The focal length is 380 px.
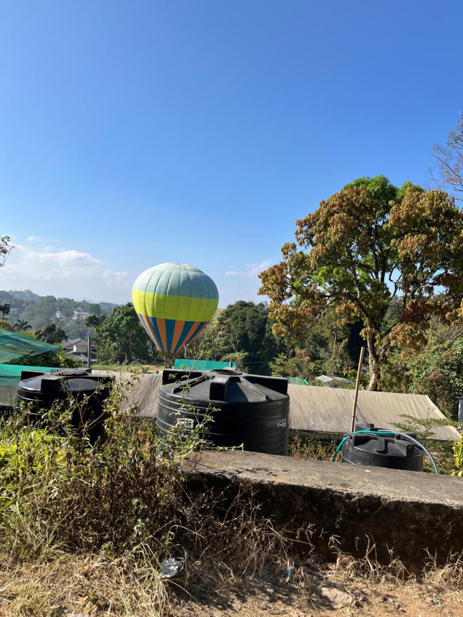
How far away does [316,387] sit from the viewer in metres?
10.1

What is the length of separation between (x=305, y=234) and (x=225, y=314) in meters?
36.6

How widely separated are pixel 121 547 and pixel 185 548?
39 cm

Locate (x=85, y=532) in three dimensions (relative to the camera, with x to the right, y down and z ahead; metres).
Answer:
(-0.78, 1.19, 2.04)

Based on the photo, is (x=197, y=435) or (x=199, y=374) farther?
(x=199, y=374)

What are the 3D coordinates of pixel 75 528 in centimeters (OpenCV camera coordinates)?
(-84, 119, 207)

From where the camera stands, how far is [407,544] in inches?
87.6

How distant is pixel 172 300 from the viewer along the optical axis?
22594mm

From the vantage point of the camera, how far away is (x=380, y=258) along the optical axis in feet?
42.6

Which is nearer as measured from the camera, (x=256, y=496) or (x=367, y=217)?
(x=256, y=496)

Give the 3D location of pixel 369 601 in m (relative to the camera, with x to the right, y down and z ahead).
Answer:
(0.73, 1.54, 2.02)

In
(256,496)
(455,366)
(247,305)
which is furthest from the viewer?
(247,305)

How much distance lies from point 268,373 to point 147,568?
39029 millimetres

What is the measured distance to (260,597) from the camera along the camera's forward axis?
6.51 ft

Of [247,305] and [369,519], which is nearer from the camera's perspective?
[369,519]

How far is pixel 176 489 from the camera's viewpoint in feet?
7.52

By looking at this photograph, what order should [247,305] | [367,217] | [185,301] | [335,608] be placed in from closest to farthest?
[335,608] < [367,217] < [185,301] < [247,305]

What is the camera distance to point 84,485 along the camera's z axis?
2107mm

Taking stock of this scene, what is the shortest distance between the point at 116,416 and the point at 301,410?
7283mm

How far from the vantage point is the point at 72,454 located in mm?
2152

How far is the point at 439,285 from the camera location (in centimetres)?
1170

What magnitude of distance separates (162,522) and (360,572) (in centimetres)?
117

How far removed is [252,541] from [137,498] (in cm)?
72
